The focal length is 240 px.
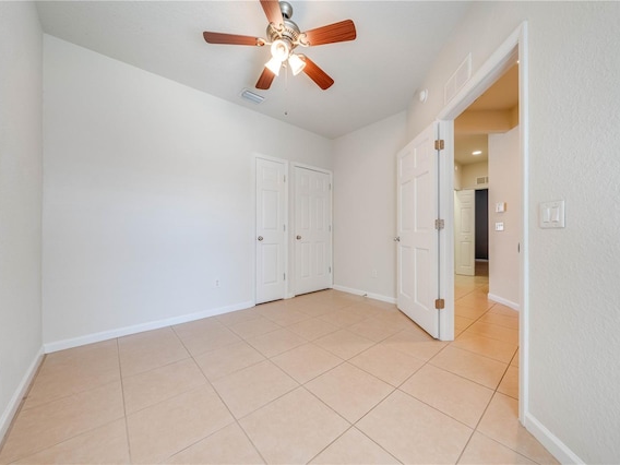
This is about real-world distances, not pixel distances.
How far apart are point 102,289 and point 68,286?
23cm

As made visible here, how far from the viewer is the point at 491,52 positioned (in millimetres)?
1412

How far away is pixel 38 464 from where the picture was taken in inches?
41.9

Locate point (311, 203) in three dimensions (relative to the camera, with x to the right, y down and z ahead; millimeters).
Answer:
(44, -473, 3864)

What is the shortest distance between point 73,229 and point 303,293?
2.74 m

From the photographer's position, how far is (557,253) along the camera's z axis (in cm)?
100

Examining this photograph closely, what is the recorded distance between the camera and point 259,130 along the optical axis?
3276 millimetres

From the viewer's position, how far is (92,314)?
2.20 metres

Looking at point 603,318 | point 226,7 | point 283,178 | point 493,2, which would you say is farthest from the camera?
point 283,178

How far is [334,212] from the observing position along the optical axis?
162 inches

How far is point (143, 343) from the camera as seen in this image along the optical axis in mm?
2182

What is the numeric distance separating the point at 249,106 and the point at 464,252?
208 inches

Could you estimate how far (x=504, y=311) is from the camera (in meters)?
2.86

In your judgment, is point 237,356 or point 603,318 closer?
point 603,318

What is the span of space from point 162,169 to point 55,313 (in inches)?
61.3

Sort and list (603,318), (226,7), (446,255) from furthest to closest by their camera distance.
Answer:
1. (446,255)
2. (226,7)
3. (603,318)

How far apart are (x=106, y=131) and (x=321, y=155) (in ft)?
9.10

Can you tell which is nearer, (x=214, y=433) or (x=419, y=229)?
(x=214, y=433)

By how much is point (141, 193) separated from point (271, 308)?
6.43ft

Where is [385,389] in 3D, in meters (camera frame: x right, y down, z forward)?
(0.49, 1.00, 1.48)

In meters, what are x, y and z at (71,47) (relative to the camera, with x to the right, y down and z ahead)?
(-2.09, -1.63, 2.14)

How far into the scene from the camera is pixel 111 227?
2.29 m

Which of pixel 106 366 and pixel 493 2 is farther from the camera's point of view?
pixel 106 366
